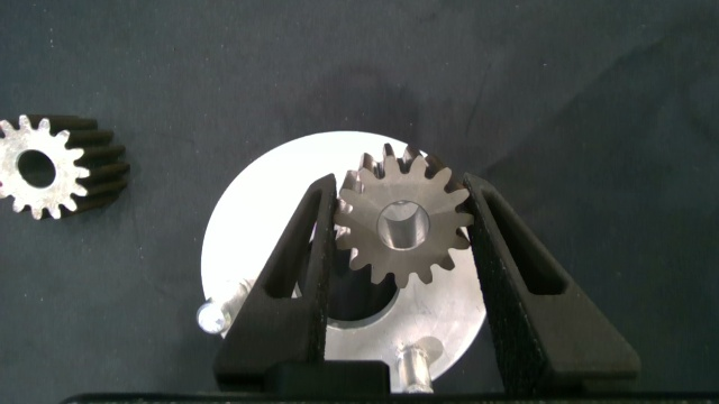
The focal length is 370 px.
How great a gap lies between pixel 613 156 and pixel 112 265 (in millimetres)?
246

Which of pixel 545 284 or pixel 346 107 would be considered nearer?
pixel 545 284

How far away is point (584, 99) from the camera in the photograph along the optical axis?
6.30 inches

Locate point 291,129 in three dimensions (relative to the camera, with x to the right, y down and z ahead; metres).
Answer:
(-0.033, -0.033, 0.166)

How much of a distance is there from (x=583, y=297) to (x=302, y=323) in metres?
0.058

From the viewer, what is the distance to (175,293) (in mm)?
184

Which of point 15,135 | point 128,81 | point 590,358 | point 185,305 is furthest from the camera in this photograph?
point 185,305

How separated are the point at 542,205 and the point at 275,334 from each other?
0.473ft

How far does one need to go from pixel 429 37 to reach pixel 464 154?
0.053 meters

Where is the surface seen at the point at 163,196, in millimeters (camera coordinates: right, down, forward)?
(-96, -3, 174)

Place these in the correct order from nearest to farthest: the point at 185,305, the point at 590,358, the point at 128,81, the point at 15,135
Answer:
the point at 590,358 → the point at 15,135 → the point at 128,81 → the point at 185,305

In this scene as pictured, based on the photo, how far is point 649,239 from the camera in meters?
0.173

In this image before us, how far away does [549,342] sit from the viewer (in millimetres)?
67

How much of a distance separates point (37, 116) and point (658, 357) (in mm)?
309

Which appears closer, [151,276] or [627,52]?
[627,52]

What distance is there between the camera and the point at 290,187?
16.5cm

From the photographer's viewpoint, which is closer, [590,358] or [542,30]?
[590,358]

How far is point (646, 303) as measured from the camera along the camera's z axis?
0.181 meters

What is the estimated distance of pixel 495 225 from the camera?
0.095 m

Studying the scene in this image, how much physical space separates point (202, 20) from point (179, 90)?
32mm

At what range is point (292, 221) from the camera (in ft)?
0.316

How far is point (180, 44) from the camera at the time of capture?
0.159m

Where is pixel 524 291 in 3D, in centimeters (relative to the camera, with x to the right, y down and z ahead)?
(3.4, 1.9, 7.7)
